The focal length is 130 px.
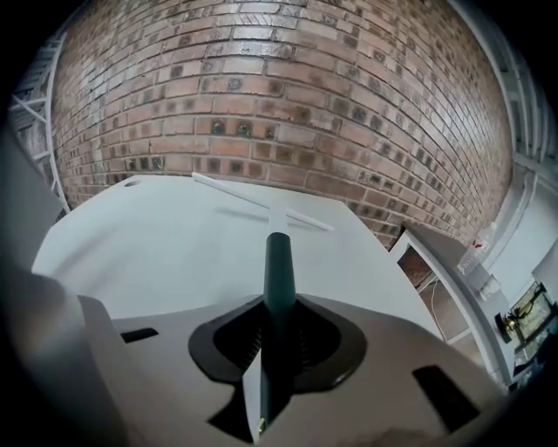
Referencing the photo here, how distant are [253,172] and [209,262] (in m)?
0.30

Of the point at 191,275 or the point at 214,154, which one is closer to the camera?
the point at 191,275

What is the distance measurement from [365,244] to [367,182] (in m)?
0.28

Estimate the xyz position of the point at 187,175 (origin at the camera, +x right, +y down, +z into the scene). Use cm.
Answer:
(-30.9, -15.8, 36.9)

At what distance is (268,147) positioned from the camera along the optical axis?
344 millimetres

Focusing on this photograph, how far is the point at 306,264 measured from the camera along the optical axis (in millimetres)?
188

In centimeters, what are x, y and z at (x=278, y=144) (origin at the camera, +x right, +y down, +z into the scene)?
(-0.4, -22.4, 34.0)

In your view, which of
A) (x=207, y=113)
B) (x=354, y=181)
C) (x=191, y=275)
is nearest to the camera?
(x=191, y=275)

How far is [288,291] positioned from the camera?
0.325 feet

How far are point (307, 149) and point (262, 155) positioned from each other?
13.1 cm

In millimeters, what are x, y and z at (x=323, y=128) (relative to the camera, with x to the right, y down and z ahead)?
(125, -270, 317)

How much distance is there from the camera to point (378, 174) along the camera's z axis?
390mm

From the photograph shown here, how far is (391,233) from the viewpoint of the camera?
552 mm

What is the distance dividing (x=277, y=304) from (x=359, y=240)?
24.8cm

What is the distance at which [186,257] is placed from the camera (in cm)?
15.6

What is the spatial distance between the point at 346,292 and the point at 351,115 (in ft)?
1.47

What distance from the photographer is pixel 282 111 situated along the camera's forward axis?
290 millimetres

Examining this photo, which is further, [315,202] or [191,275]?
[315,202]

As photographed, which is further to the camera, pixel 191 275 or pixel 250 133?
pixel 250 133

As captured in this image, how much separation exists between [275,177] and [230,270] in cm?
31.5

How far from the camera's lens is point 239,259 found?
0.17 meters

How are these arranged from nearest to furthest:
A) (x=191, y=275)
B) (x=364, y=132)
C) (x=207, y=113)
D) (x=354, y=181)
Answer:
(x=191, y=275), (x=207, y=113), (x=364, y=132), (x=354, y=181)

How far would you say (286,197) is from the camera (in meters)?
0.36
